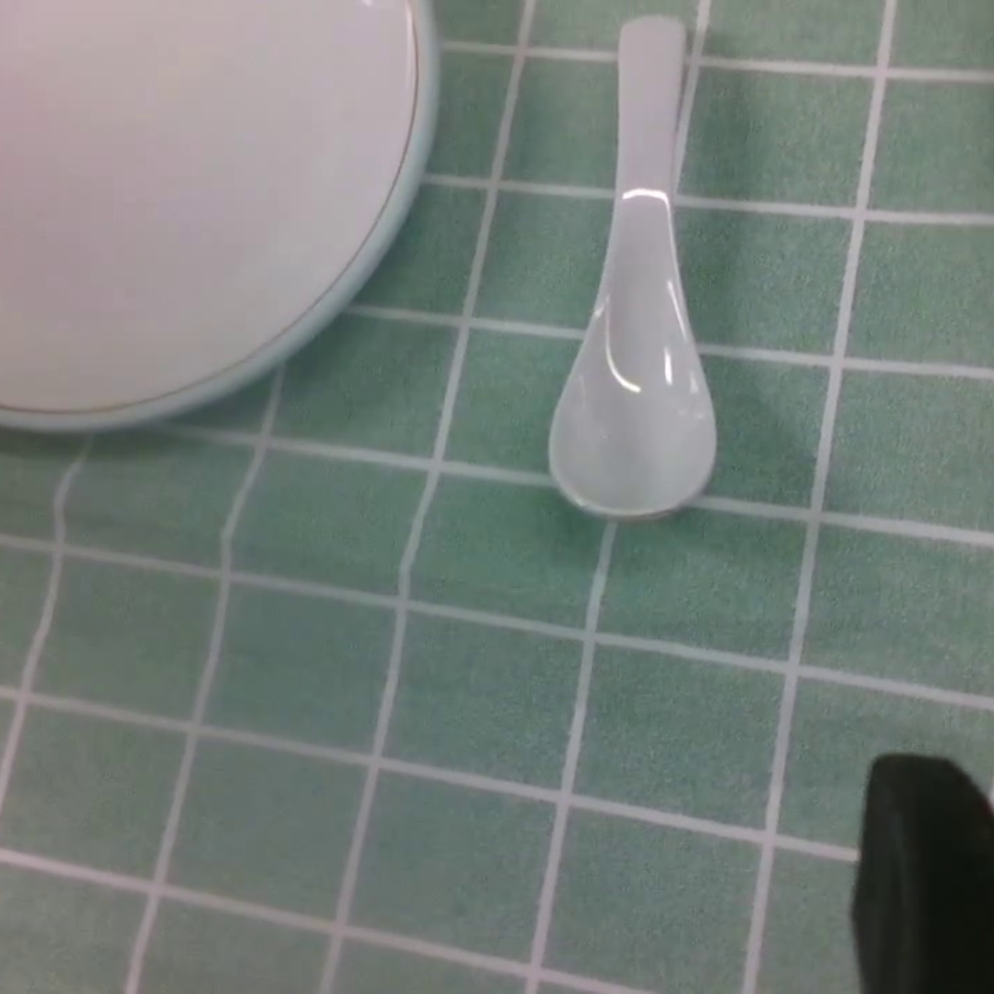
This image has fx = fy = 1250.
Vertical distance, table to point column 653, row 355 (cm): 1.5
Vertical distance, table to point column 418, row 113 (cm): 1.7
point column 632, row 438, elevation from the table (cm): 2.1
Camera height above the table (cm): 29.4
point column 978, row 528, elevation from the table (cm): 0.0
